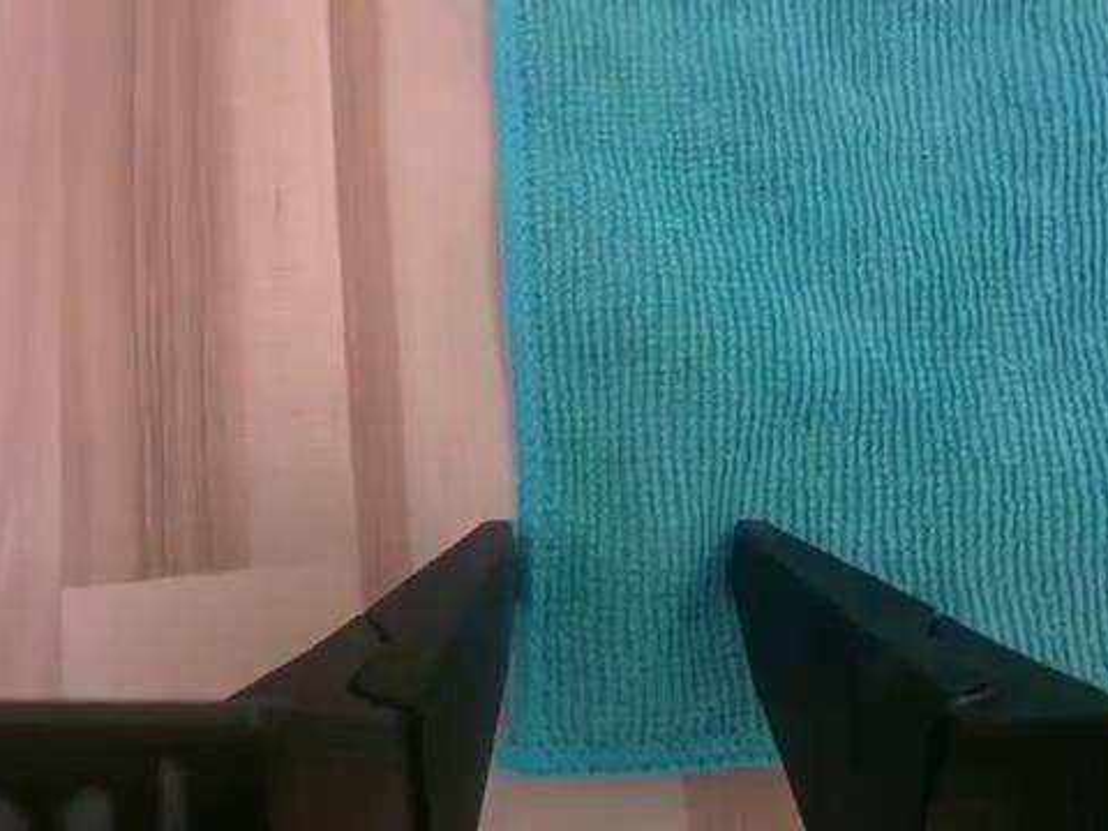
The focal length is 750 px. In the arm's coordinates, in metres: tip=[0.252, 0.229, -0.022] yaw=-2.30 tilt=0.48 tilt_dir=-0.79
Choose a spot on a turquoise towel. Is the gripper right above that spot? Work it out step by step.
Turquoise towel: pixel (896, 220)
Spot straight below the gripper: (623, 547)
Gap right in the image: about 0.040 m
Gap up in the image: about 0.048 m
Image right, in the arm's axes = (cos(yaw), sin(yaw)) = (cos(-2.30), sin(-2.30)) = (-0.666, -0.746)
Image up, in the arm's axes = (-sin(yaw), cos(yaw)) = (0.746, -0.666)
Move = gap right * image right + gap up * image up = 0.040 * (-0.666, -0.746) + 0.048 * (0.746, -0.666) = (0.009, -0.062) m
Target = tip + move = (0.252, 0.229) + (0.009, -0.062) = (0.261, 0.167) m
Length of the move = sqrt(0.009^2 + (-0.062)^2) = 0.063 m
Lined up (within 0.02 m)? 0.063 >= 0.02, so no
